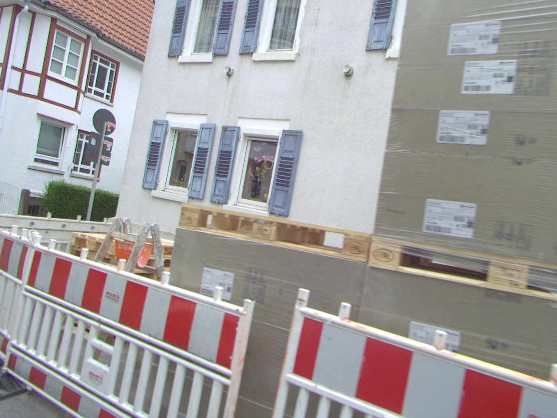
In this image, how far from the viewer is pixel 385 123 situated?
21.0ft

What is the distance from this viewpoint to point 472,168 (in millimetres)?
1717

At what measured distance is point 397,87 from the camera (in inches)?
73.8

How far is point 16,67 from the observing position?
13.6m

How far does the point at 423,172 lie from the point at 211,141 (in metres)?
6.88

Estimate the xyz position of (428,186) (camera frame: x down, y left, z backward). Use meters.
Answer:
(-0.10, -0.70, -1.81)

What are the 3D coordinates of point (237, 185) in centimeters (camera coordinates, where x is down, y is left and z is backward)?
(-46, 82, -800)

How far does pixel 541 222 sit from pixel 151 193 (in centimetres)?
850

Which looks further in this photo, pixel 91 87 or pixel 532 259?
pixel 91 87

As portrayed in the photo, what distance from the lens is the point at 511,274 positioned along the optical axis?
1.63 m

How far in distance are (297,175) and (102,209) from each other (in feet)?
29.9

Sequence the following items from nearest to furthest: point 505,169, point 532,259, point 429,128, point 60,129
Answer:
point 532,259, point 505,169, point 429,128, point 60,129

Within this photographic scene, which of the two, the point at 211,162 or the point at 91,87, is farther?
the point at 91,87

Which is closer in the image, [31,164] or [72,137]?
[31,164]

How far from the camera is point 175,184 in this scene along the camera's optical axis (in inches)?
369

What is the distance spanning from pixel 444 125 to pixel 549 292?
3.39 feet

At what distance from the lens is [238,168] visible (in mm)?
7985

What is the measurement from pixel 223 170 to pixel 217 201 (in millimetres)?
607

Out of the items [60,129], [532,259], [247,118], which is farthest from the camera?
[60,129]

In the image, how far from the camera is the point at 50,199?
1253cm

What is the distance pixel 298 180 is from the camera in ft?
23.6

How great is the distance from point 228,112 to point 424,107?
6738 millimetres

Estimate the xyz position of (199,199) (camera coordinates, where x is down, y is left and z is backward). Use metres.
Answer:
(-0.19, 1.61, -8.29)
